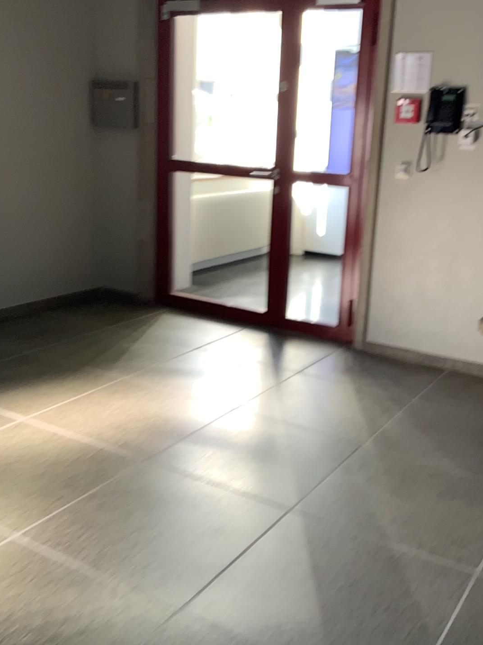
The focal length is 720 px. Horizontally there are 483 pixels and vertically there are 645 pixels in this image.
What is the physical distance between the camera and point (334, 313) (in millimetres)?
4861

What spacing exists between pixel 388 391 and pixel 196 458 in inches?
52.5

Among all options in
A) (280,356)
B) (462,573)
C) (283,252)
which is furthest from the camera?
(283,252)

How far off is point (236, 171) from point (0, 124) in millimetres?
1577

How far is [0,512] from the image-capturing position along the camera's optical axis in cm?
263

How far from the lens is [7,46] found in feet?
15.7

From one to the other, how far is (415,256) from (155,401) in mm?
1787

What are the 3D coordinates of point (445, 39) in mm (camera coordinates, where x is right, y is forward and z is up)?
(1133, 3933, 1566)

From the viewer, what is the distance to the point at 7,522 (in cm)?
258

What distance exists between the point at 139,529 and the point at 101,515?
16 centimetres

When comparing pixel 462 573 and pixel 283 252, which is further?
pixel 283 252

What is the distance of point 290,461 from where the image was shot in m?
3.08

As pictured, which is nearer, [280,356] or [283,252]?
[280,356]

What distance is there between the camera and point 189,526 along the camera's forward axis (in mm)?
2578

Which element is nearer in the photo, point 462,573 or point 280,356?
point 462,573

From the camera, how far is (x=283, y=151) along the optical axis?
15.3 feet

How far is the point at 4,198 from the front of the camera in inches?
192

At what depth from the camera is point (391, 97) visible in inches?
164

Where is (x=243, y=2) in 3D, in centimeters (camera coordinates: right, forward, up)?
(1, 465, 207)

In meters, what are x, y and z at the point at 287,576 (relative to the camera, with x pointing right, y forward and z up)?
(0.15, 2.31, -0.80)

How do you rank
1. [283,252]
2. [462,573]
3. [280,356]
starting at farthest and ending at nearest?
[283,252] → [280,356] → [462,573]

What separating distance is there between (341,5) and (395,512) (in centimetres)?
309

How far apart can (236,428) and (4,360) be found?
1562 millimetres
